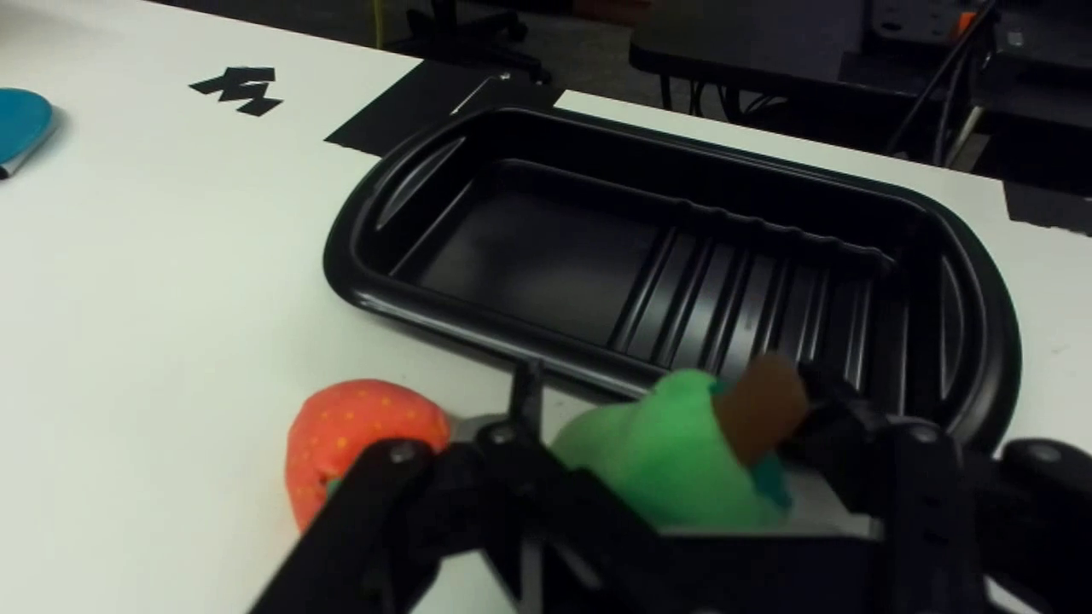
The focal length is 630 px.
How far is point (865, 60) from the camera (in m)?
0.37
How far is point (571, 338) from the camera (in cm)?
20.4
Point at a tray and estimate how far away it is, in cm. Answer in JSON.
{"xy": [627, 252], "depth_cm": 27.8}
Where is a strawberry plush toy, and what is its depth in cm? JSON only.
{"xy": [358, 412], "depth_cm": 17.0}
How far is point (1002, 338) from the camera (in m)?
0.21
